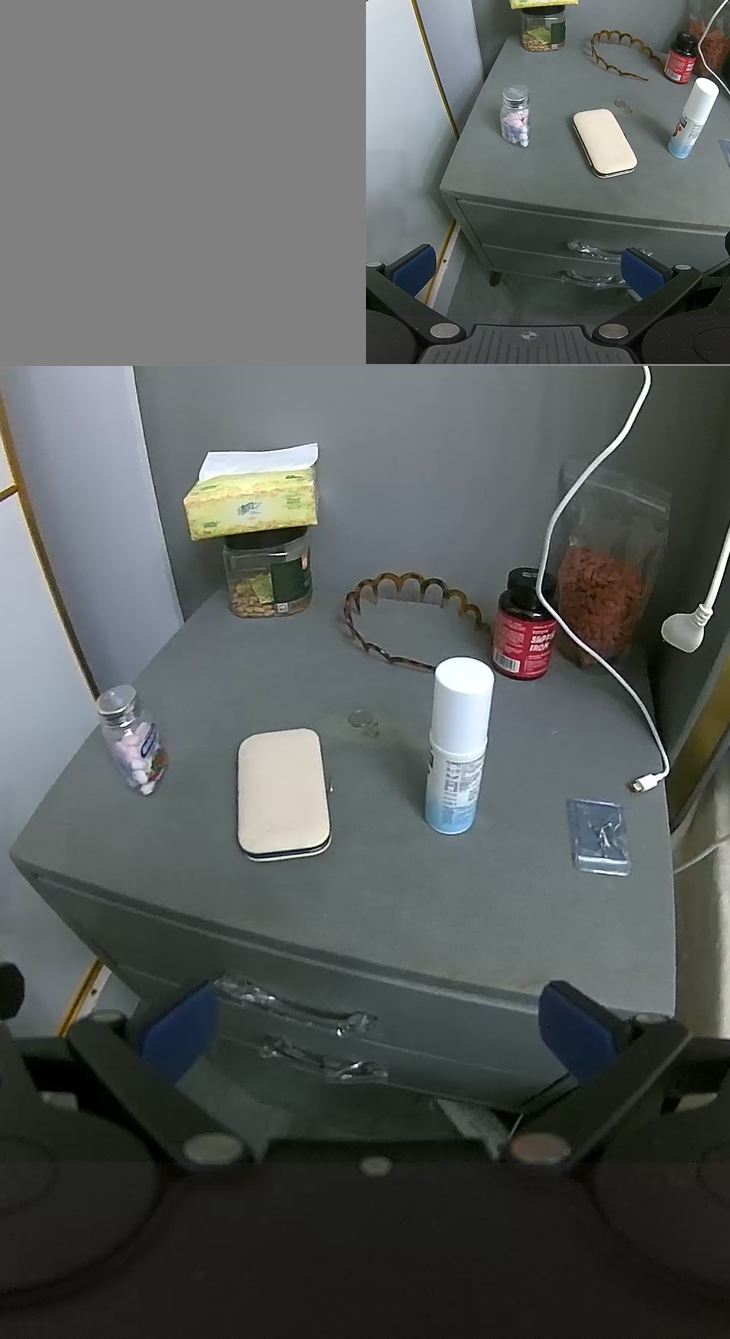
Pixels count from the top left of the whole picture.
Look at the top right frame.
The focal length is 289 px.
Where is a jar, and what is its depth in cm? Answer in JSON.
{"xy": [542, 31], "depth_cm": 47.2}
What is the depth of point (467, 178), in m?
0.354
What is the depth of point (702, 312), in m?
0.063
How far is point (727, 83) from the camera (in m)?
0.456
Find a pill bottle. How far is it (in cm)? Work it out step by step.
Location: (516, 122)
Edges: (499, 116), (529, 116)
Apparent size = 529 - 499 = 30 px
Real size: about 3.7 cm
Depth = focal length * real size / apparent size = 289 * 3.7 / 30 = 35.6 cm
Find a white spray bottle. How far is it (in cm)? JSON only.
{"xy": [691, 120], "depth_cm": 29.2}
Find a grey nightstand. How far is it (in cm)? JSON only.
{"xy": [577, 193], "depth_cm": 33.5}
